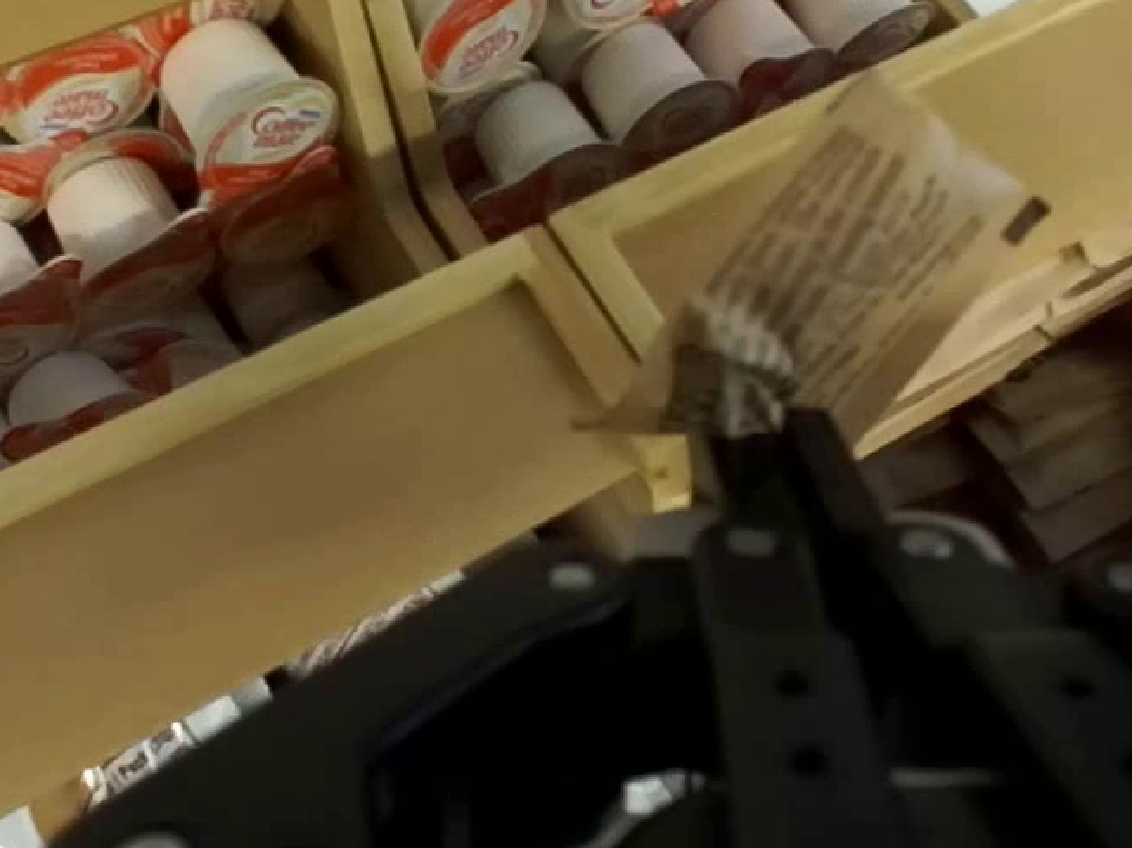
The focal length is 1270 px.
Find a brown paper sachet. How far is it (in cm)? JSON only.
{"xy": [855, 227], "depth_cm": 15.3}
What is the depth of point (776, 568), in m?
0.125
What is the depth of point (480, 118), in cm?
31.9
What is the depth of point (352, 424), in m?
0.216
